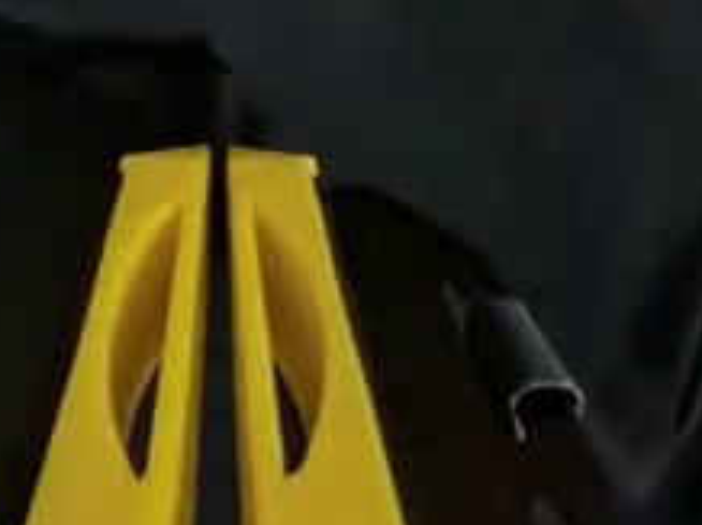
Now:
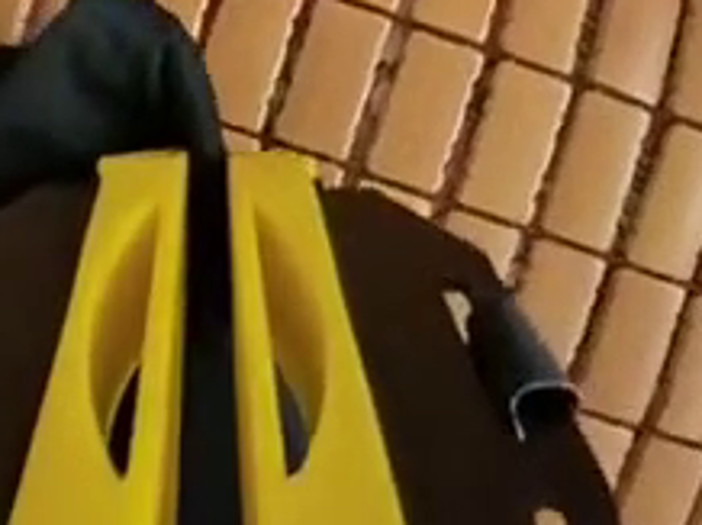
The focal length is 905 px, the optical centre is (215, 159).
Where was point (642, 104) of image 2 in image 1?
out of view
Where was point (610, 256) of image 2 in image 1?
out of view
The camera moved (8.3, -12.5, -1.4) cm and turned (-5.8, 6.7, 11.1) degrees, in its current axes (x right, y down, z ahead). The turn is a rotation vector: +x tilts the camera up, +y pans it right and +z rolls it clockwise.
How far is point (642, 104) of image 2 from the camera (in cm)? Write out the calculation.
In image 1: out of view, so can't triangulate
Estimated depth ≈ 21.4 cm
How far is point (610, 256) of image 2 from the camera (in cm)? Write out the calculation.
In image 1: out of view, so can't triangulate
Estimated depth ≈ 21.5 cm
